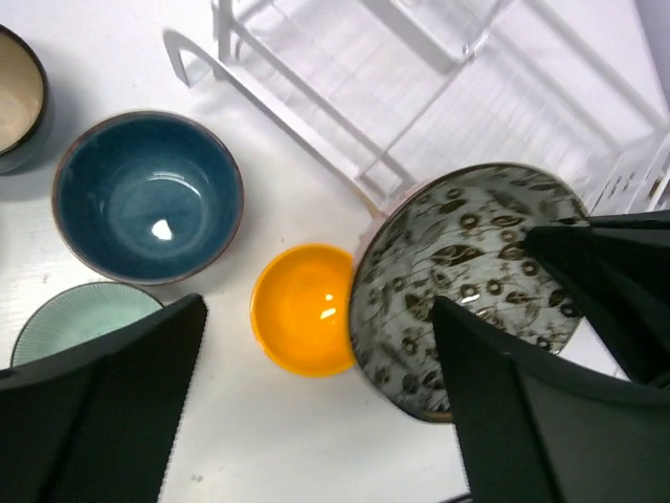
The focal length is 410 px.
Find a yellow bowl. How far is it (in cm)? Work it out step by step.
Position in the image: (300, 290)
Edge pixels: (300, 246), (303, 374)
Size in the image = sqrt((303 - 300)^2 + (374 - 246)^2) = 128 px
True size ≈ 10.7 cm
Depth = focal length * true size / size in the image = 410 * 10.7 / 128 = 34.3 cm
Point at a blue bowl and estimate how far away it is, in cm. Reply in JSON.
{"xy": [148, 201], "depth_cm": 37.0}
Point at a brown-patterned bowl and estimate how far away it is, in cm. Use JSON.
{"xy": [447, 243], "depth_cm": 21.6}
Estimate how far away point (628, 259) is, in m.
0.155
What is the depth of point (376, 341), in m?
0.202
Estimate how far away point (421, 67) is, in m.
0.492
